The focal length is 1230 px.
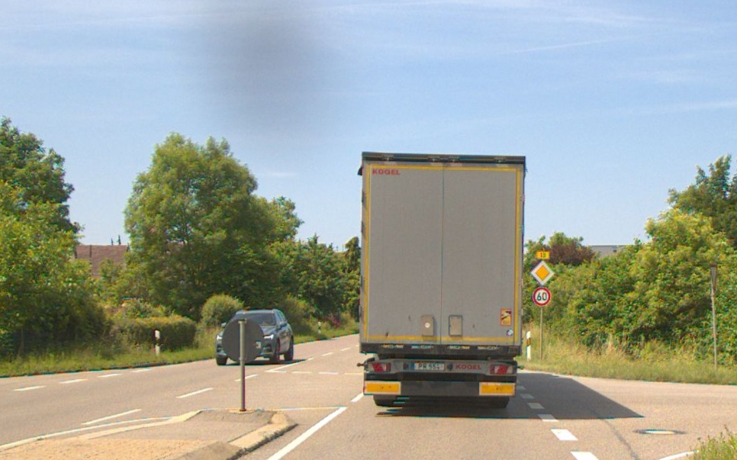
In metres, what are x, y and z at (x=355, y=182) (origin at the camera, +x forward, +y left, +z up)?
(18.87, 0.18, 0.68)

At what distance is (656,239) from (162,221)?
3383 cm

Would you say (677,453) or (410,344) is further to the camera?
(410,344)

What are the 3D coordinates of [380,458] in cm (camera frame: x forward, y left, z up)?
(1365, -13, -242)

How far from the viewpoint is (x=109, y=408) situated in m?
20.8

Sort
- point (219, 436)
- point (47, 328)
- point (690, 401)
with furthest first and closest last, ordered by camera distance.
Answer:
point (47, 328) > point (690, 401) > point (219, 436)

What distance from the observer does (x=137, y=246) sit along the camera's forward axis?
69.3 metres

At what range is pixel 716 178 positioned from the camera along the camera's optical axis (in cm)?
7742

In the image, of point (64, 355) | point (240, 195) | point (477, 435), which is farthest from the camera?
point (240, 195)

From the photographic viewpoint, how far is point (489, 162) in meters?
18.8

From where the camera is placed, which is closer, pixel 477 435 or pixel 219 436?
pixel 219 436

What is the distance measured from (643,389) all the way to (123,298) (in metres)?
54.2

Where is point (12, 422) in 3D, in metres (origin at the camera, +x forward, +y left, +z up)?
(17.86, 5.01, -2.60)

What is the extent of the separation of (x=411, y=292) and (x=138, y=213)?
53301 mm

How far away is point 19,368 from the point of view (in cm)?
3518

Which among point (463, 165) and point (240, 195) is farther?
point (240, 195)

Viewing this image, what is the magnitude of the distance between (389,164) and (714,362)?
811 inches

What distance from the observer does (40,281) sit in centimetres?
3939

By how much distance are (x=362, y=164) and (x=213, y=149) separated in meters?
51.2

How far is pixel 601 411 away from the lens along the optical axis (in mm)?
20865

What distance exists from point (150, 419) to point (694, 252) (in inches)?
1112

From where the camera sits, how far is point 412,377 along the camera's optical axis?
64.5 feet

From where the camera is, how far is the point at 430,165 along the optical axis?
18833 mm
